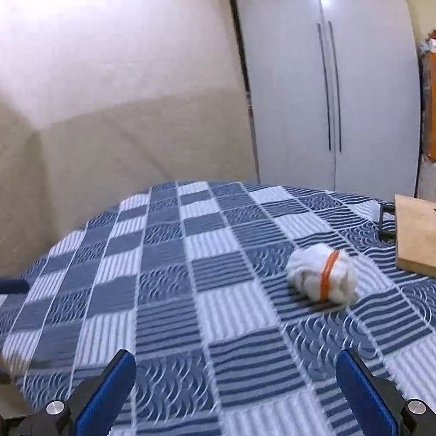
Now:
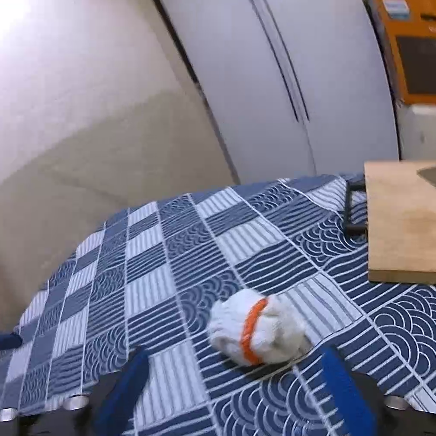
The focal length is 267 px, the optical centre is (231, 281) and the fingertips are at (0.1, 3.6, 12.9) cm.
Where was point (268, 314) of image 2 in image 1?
[341, 260]
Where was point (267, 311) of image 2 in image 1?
[340, 257]
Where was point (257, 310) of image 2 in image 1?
[333, 256]
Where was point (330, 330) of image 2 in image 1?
[372, 289]
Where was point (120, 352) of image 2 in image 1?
[183, 284]
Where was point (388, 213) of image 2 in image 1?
[411, 229]
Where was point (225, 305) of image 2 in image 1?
[307, 250]
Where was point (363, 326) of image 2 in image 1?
[393, 292]
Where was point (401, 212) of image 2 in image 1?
[421, 230]
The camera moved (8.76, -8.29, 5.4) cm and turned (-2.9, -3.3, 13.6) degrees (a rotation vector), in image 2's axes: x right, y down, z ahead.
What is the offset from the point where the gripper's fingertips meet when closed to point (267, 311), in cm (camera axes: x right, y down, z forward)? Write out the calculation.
Match in image 1: (340, 257)
Lens distortion: small
Without the rotation = (340, 257) rotated by (2.9, 3.3, -13.6) degrees = (349, 215)
Shift in y = 215 - 311 = -96 px
Pixels from centre = 215 - 281 = -66 px
Depth = (focal length · move down - pixels from centre · move ahead) / shift = (267 · (-8.29) - (-66) · 5.4) / (-96) = (-2213.43 - (-356.4)) / (-96) = -1857.03 / (-96) = 19.3 cm
Right of the camera = (x - centre x) · depth / focal length = (267 - 231) · 19.3 / 267 = 2.6 cm
Down from the camera = (y - centre y) · depth / focal length = (311 - 281) · 19.3 / 267 = 2.2 cm
Offset = (right, down, depth) - fingertips = (2.6, 2.2, 19.3) - (0.1, 3.6, 12.9) = (2.5, -1.4, 6.4) cm
If I closed now, would that point be between the fingertips? no
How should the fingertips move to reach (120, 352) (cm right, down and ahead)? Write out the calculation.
Match in image 1: (183, 284)
Lens distortion: too large to triangulate
Estimated depth ≈ 27.7 cm
Right of the camera ≈ -12.7 cm
Down from the camera ≈ 8.2 cm
Offset = (right, down, depth) - fingertips = (-12.7, 8.2, 27.7) - (0.1, 3.6, 12.9) = (-12.8, 4.6, 14.8) cm
If I closed now, would that point be between the fingertips? no
